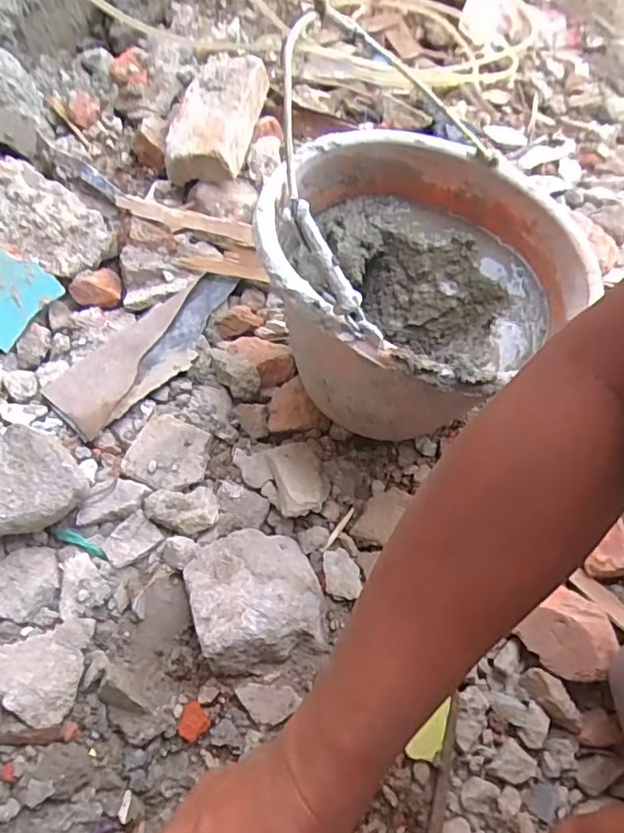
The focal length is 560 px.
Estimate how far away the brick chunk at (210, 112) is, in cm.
78.2
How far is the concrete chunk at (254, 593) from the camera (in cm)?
49.0
